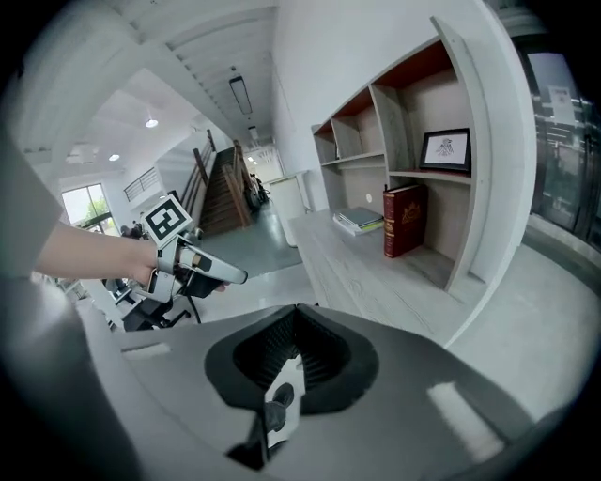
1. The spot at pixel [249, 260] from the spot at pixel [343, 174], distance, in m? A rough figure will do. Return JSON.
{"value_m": 1.4}
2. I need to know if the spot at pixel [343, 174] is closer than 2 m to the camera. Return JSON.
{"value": true}
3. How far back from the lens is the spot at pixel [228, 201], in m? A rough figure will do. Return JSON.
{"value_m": 3.4}
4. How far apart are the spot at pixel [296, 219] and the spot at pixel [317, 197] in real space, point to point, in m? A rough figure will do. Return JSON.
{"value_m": 0.8}
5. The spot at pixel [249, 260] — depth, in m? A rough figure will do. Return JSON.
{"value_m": 1.6}
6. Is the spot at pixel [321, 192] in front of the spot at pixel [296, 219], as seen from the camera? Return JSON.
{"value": false}
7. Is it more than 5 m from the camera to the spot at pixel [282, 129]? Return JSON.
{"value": false}
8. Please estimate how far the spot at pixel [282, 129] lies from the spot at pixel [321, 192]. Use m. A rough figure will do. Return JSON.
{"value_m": 1.8}
